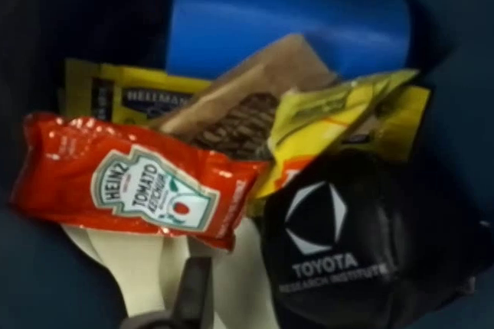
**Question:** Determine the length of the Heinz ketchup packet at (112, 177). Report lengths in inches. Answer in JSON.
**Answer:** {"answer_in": 2}

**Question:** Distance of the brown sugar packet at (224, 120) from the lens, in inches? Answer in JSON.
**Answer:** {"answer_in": 6}

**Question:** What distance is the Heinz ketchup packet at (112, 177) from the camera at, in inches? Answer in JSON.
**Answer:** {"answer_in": 6}

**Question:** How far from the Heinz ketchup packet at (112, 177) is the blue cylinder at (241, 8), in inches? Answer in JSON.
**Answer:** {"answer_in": 2}

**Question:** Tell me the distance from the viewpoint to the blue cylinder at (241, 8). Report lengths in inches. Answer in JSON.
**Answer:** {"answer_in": 5}

